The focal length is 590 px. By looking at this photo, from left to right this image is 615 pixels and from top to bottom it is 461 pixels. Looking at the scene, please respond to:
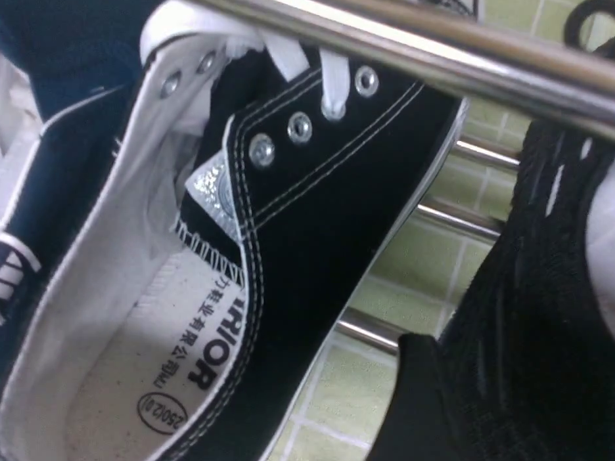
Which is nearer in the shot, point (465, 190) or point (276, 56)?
point (276, 56)

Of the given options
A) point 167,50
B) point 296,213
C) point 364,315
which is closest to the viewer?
point 167,50

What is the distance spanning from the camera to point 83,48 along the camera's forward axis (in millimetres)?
205

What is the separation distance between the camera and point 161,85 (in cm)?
16.4

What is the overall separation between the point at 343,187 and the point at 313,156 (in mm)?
14

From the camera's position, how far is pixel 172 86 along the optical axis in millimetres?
168

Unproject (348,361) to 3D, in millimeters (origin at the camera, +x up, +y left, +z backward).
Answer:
(-64, -20, -288)

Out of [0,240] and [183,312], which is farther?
[183,312]

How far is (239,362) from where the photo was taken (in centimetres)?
15.9

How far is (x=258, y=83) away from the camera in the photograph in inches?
7.29

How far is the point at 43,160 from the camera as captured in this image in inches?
6.87

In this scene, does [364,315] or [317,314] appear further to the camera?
[364,315]

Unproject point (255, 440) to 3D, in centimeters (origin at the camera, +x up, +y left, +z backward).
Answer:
(-5.8, 1.4, -16.5)

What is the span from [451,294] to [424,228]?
0.130ft

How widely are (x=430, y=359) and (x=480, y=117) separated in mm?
276

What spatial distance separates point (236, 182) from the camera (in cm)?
16.8

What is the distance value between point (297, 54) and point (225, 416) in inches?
4.25

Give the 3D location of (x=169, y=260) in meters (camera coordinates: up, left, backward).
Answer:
(-0.010, 0.048, -0.209)

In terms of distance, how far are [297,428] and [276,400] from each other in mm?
110

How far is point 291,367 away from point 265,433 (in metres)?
0.020

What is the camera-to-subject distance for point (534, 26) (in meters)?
0.388

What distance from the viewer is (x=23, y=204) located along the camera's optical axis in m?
0.166

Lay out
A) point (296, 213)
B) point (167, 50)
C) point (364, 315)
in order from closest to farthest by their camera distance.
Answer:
point (167, 50), point (296, 213), point (364, 315)
